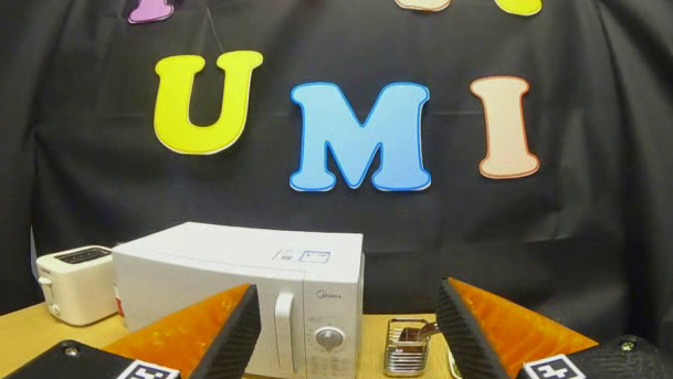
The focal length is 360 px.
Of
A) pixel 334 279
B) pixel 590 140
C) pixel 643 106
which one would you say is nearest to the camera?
pixel 334 279

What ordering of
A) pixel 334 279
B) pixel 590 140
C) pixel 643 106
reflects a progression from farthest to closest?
pixel 590 140
pixel 643 106
pixel 334 279

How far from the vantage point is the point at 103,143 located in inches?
34.53

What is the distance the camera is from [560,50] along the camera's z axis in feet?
2.58

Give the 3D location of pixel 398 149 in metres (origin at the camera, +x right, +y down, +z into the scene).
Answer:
(0.151, -0.108, 0.848)

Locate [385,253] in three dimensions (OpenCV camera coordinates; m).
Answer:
(0.117, 0.181, 0.853)

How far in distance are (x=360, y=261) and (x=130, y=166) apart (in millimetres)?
722

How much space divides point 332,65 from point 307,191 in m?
0.37

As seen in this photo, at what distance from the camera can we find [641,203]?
644 millimetres

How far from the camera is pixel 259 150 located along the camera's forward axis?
0.88 meters

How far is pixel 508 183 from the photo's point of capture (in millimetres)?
819

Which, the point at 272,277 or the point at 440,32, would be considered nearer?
the point at 272,277

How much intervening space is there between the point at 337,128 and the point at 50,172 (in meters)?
0.93

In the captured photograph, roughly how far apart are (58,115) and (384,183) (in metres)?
1.04

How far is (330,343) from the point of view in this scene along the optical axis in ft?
1.60

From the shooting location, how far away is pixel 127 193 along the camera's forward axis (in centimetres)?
89.3

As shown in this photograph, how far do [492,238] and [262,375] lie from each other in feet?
2.08

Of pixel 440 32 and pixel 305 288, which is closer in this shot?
pixel 305 288

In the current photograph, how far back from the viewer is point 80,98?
0.86 meters

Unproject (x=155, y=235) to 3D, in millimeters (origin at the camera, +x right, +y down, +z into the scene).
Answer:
(-359, 116, 640)

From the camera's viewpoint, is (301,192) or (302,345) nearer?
(302,345)

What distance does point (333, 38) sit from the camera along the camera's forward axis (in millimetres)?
852

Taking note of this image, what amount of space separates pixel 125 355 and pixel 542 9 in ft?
3.86
